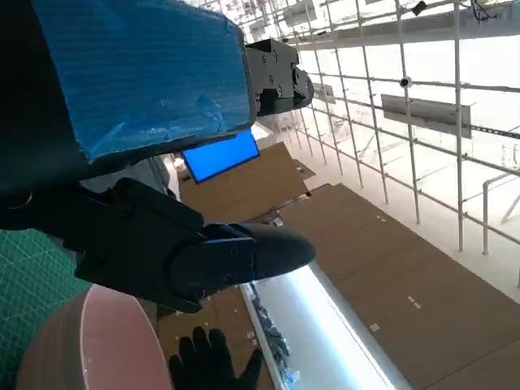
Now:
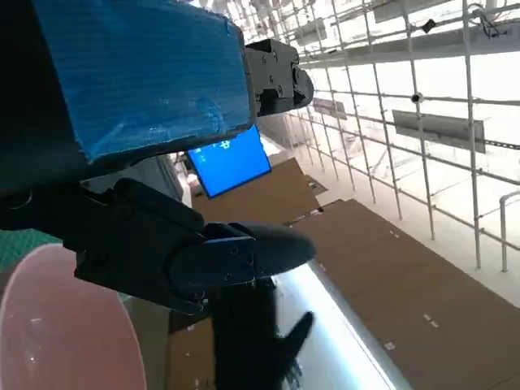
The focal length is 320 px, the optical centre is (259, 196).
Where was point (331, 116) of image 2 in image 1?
[320, 100]
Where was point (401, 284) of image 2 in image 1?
[387, 267]
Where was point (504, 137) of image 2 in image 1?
[489, 123]
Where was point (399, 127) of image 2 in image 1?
[387, 111]
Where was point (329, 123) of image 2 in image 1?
[317, 107]
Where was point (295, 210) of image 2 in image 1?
[283, 195]
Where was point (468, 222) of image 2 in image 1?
[452, 206]
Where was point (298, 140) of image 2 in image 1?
[286, 124]
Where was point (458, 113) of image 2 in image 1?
[446, 98]
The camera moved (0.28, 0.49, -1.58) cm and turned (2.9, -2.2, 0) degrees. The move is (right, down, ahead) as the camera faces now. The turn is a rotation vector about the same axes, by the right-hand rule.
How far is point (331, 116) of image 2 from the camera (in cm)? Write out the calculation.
Match in image 1: (320, 100)
Lens distortion: small
Without the rotation = (320, 100) rotated by (-2.9, 2.2, 0) degrees = (332, 117)
Disparity in x = 332 - 331 = 1 px, too small to triangulate
Estimated depth ~ 511.4 cm
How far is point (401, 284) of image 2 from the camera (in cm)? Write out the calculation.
Match in image 1: (387, 267)
Lens distortion: small
Without the rotation = (387, 267) rotated by (-2.9, 2.2, 0) degrees = (403, 286)
Disparity in x = 403 - 401 = 2 px, too small to triangulate
Estimated depth ~ 254.5 cm
